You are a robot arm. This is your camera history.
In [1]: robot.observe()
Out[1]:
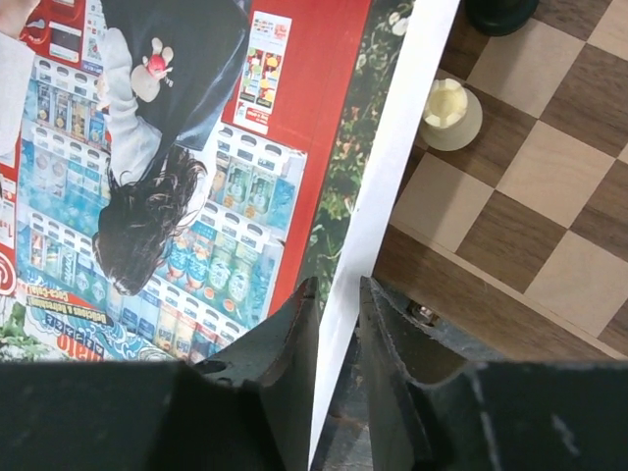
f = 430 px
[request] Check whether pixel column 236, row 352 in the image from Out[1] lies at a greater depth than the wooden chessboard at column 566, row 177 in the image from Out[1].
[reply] No
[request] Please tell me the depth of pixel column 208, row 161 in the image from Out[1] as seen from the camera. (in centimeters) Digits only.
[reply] 18.4
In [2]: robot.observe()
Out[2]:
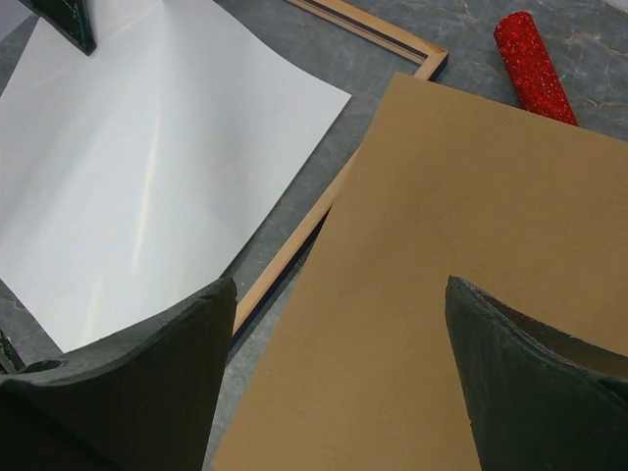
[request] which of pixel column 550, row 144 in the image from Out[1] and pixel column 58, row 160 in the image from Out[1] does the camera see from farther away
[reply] pixel column 58, row 160 in the image from Out[1]
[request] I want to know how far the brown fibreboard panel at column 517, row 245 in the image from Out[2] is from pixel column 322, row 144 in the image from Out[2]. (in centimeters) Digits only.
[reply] 22.5
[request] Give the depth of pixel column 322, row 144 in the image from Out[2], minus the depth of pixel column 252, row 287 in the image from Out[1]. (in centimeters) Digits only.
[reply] 27.3
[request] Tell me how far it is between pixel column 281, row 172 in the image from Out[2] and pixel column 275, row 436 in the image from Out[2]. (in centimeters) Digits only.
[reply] 25.8
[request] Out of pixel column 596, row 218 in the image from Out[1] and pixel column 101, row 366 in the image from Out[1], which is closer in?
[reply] pixel column 101, row 366 in the image from Out[1]
